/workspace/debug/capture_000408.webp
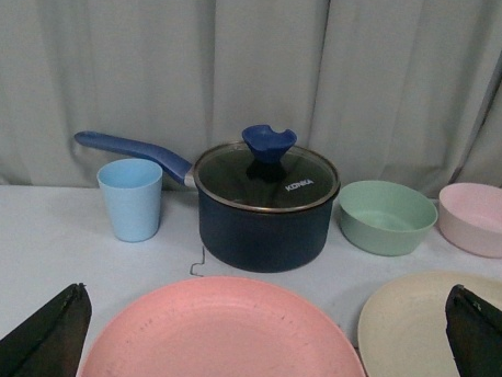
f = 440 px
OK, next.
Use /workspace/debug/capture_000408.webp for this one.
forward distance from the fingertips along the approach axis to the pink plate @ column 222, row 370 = 17.7 centimetres
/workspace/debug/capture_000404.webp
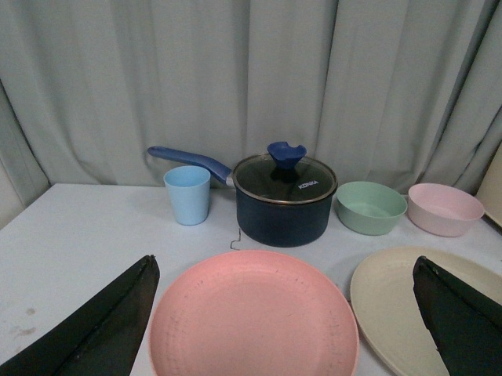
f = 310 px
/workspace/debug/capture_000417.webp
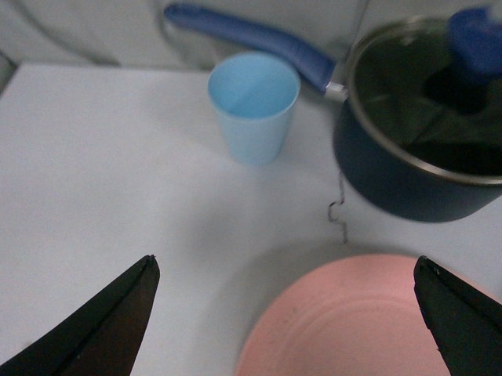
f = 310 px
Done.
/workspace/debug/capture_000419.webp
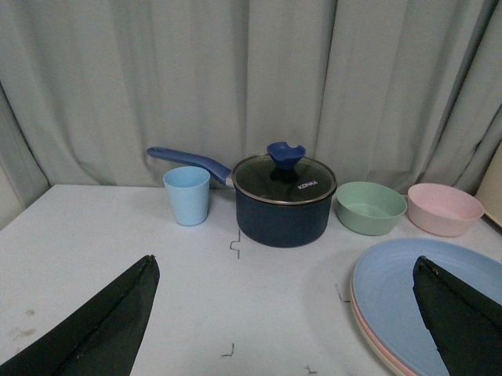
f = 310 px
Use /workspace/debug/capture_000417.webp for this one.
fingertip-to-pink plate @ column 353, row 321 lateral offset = Right: 7.1 centimetres
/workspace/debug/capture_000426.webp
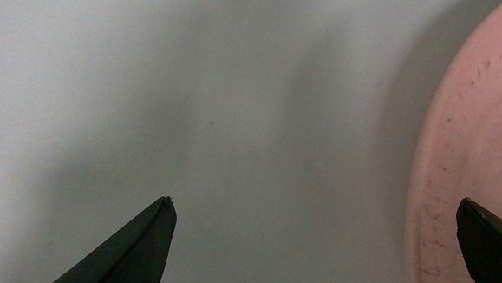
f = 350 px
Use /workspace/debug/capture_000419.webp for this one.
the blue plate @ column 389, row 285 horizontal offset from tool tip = Right: 17.8 centimetres
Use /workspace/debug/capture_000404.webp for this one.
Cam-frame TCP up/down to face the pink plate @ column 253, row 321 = Down
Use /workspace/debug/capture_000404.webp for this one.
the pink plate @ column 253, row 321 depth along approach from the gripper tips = 17.0 centimetres
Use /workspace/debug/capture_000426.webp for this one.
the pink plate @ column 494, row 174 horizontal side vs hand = Right
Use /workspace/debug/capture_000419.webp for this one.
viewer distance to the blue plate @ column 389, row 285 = 41.9 centimetres
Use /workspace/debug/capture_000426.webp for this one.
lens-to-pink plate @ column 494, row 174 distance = 12.0 centimetres
